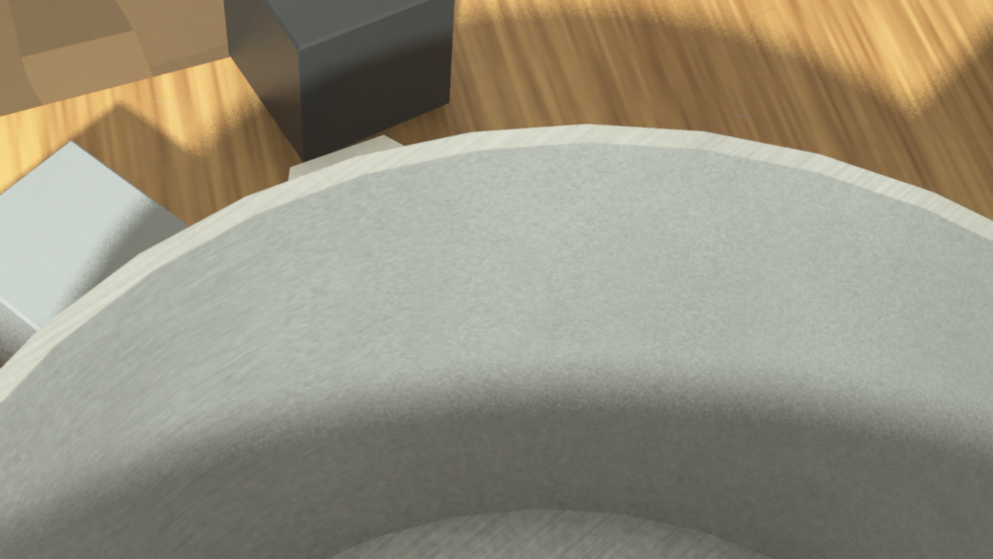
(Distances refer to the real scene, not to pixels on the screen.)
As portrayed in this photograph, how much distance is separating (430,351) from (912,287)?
0.068 metres

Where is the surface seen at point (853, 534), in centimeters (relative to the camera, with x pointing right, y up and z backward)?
(5.5, -4.0, -27.3)

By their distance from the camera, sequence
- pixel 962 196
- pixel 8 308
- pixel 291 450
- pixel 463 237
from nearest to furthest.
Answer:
pixel 463 237 < pixel 291 450 < pixel 8 308 < pixel 962 196

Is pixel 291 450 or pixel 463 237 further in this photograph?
pixel 291 450

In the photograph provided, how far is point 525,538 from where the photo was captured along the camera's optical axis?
28.9 cm

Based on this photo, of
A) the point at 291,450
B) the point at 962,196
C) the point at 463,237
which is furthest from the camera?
the point at 962,196

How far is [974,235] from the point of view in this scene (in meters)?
0.216

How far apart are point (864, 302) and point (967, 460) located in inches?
1.15

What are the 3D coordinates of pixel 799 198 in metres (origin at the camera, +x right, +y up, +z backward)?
(0.039, 0.010, -0.224)

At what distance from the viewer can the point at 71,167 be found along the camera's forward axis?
0.296 metres

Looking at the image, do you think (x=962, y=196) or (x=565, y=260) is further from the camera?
(x=962, y=196)

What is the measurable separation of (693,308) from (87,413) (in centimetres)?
8.5

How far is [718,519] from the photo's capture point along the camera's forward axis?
287mm

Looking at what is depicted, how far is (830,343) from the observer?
9.58 inches

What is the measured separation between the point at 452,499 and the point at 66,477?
0.279 ft

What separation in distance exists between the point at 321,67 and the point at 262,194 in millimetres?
110

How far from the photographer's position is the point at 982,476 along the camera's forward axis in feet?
0.801

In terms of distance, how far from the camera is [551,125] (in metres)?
0.348

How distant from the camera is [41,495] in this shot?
212 millimetres

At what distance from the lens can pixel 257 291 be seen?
22.2cm

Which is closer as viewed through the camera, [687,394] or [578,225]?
[578,225]

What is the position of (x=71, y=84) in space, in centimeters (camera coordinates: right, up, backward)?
(-8.4, 3.8, -34.6)

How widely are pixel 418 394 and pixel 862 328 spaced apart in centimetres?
6.5
